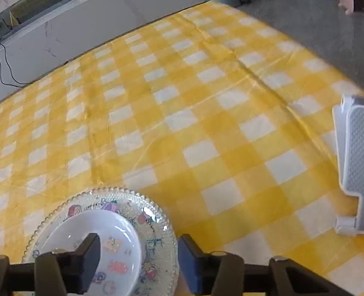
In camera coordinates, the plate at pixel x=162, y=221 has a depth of 220 millimetres.
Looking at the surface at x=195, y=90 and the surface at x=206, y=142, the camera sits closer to the surface at x=206, y=142.
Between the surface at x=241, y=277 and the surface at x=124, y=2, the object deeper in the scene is the surface at x=124, y=2.
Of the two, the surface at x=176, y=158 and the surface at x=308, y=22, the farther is the surface at x=308, y=22.
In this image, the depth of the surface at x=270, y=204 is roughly 223 millimetres.
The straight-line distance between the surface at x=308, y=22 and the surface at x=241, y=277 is 1467 millimetres.
